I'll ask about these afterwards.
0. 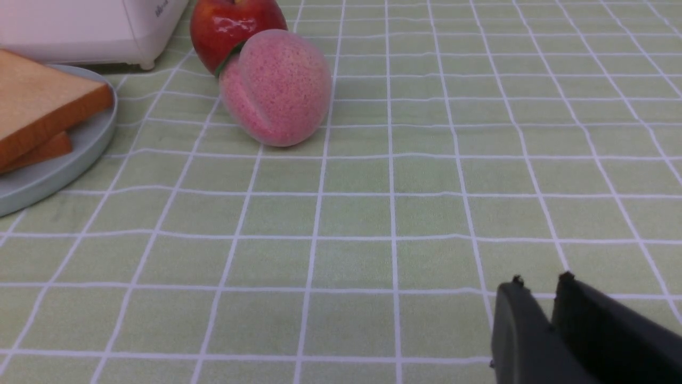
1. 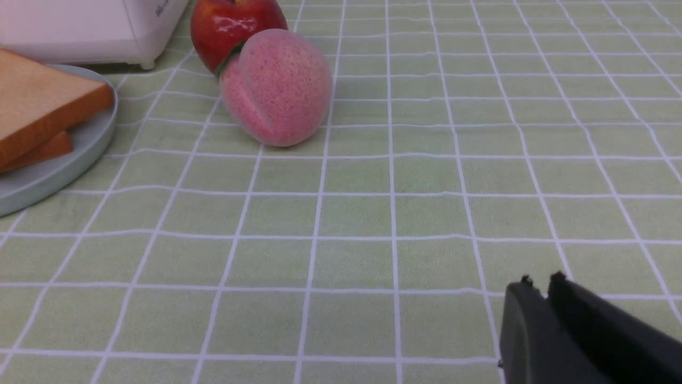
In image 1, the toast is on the left.
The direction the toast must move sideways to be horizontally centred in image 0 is right.
